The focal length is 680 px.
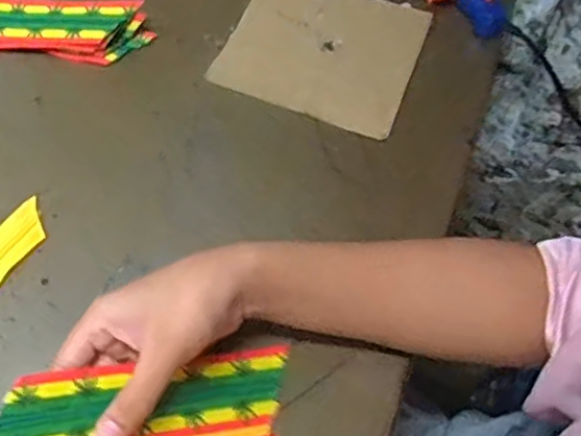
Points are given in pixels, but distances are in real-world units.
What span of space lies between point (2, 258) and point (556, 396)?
359 millimetres

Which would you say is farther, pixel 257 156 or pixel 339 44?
pixel 339 44

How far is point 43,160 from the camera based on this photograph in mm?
502

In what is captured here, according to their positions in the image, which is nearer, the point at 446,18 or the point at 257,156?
the point at 257,156

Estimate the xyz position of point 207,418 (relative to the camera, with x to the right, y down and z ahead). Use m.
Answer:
(-0.049, 0.116, 0.392)

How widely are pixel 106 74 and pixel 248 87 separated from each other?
4.69 inches

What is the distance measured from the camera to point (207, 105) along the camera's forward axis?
542 millimetres

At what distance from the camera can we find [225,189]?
0.51 meters

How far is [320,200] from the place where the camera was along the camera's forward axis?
512 mm

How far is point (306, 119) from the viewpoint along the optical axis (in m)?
0.55

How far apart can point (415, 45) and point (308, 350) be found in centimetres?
30.3

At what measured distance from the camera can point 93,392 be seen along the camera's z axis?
1.195ft

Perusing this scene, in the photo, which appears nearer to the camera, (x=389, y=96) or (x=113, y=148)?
(x=113, y=148)

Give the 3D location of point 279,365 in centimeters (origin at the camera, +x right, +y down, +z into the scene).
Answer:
(-0.8, 9.3, 43.3)

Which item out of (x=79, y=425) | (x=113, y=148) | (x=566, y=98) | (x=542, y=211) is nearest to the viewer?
(x=79, y=425)

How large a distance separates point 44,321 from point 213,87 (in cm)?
23.2

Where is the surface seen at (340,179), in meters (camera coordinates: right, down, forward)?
(0.037, -0.029, 0.522)

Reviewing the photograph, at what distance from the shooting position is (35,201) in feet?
1.55

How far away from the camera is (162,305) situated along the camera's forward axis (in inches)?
14.21

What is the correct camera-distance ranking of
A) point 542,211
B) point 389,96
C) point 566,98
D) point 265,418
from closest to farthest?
point 265,418
point 389,96
point 566,98
point 542,211

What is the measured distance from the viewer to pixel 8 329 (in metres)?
0.42

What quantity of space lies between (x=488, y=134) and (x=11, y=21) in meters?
0.47

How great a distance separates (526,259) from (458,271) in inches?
1.80
